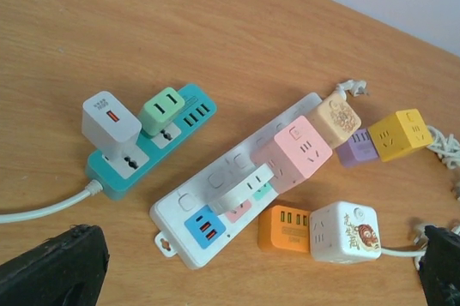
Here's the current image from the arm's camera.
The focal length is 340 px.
compared to the white plug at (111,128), the yellow cube at (402,133) is more to the right in this shot.
Pushing the yellow cube at (402,133) to the white plug moves it, in depth from the camera, closer
